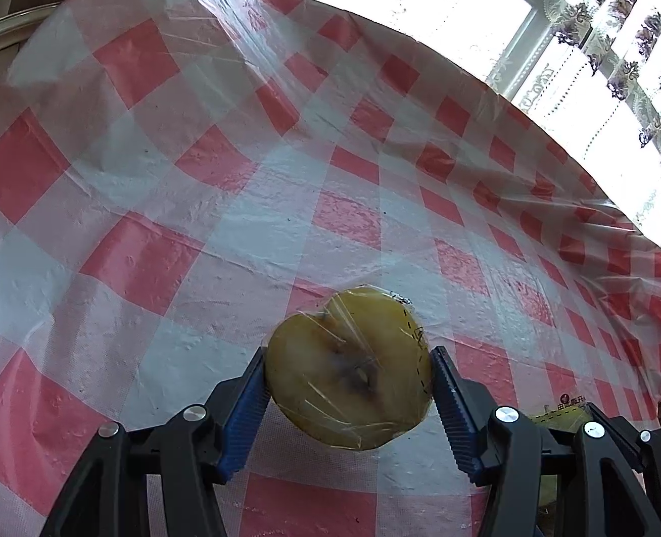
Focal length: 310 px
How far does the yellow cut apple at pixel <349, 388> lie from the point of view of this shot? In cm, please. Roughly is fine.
10

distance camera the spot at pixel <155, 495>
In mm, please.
79

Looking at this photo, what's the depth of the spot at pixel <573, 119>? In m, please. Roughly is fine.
0.47

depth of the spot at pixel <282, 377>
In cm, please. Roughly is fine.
10

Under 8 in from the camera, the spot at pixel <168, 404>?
Yep

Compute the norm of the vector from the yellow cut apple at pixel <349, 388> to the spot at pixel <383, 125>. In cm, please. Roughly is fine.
38

